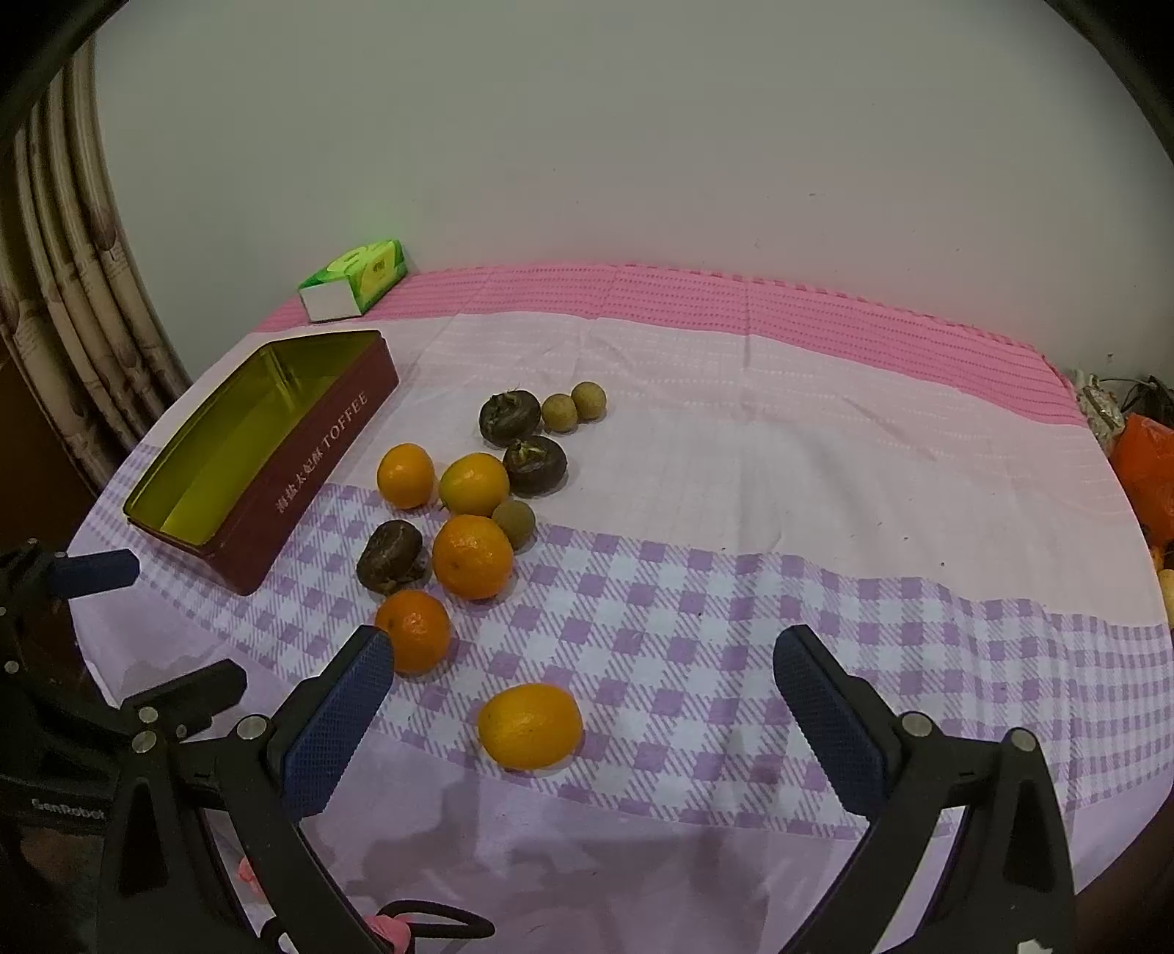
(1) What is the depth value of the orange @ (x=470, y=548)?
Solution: About 20.3cm
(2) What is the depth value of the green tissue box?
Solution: About 46.0cm
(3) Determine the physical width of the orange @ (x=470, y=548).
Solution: About 3.8cm
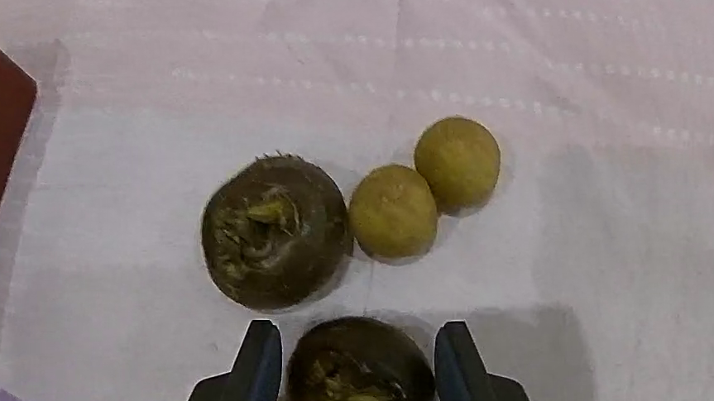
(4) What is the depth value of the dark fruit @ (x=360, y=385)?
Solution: About 10.8cm
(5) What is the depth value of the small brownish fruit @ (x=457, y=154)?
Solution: About 12.6cm
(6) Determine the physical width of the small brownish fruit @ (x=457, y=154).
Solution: About 2.1cm
